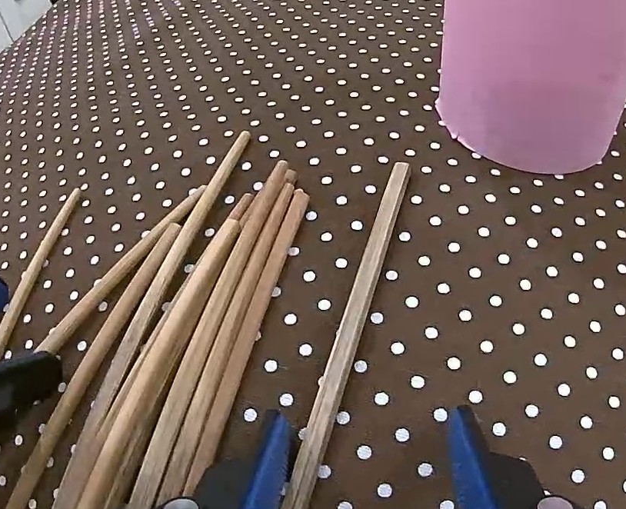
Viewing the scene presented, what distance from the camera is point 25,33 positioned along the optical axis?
0.360 m

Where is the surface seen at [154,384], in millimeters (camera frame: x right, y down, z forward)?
(-49, 38, 136)

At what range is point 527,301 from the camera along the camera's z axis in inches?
5.50

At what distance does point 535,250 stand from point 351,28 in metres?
0.173

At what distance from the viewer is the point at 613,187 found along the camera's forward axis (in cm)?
16.2

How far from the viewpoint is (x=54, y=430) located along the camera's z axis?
13.3 centimetres

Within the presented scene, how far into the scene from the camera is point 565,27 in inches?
4.80

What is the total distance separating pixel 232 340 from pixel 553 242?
11.3 centimetres

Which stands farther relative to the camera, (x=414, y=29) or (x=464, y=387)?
(x=414, y=29)

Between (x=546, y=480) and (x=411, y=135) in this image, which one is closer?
(x=546, y=480)

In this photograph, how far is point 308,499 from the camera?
0.115 m

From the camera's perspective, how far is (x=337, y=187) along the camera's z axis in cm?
17.7

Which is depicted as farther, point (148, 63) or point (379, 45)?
point (148, 63)

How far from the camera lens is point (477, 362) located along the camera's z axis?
0.131 m

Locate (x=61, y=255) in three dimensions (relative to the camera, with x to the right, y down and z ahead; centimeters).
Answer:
(-10.6, -0.2, 18.0)

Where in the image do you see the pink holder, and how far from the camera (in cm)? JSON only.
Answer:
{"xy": [551, 21], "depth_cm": 12.2}

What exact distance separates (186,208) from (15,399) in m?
0.095

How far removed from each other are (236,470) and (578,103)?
0.157m
